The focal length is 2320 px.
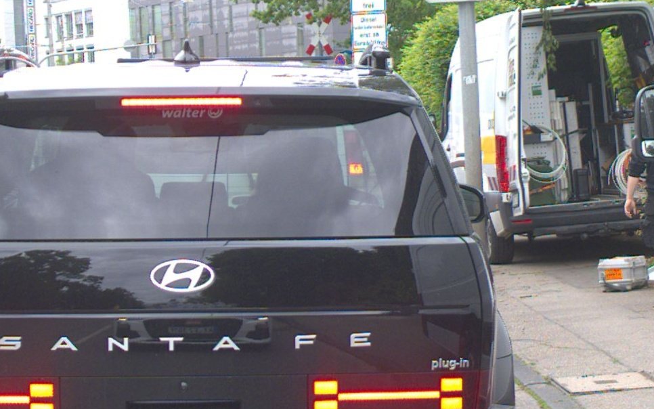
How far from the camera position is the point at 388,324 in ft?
19.6

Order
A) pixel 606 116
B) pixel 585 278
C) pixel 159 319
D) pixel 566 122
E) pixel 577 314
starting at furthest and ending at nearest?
pixel 606 116
pixel 566 122
pixel 585 278
pixel 577 314
pixel 159 319

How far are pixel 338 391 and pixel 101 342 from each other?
0.62 m

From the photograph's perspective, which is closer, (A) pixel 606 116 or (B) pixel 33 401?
(B) pixel 33 401

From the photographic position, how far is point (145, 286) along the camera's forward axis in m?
5.98

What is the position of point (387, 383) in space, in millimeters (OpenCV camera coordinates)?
(157, 460, 6017)

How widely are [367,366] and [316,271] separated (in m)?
0.30

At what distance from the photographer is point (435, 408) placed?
6035mm

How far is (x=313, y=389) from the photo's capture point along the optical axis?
19.7 ft

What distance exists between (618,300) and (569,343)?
134 inches

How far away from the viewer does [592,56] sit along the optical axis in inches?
1018

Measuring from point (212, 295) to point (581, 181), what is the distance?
17.7 metres

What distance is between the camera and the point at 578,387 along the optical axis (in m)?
13.5

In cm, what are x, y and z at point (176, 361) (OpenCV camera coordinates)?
(-38, 40, 590)

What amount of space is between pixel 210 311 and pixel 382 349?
49 centimetres

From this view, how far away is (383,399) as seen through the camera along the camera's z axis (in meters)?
6.04

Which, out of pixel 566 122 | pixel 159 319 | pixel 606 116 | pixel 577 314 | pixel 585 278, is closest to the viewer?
pixel 159 319

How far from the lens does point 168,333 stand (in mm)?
5978

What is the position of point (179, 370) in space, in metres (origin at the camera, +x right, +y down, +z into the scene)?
(-0.38, 0.42, 5.94)

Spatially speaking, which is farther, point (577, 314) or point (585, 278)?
point (585, 278)

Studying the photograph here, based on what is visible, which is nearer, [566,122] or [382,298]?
[382,298]

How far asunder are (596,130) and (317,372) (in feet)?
59.5

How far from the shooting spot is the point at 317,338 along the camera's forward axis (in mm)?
6037
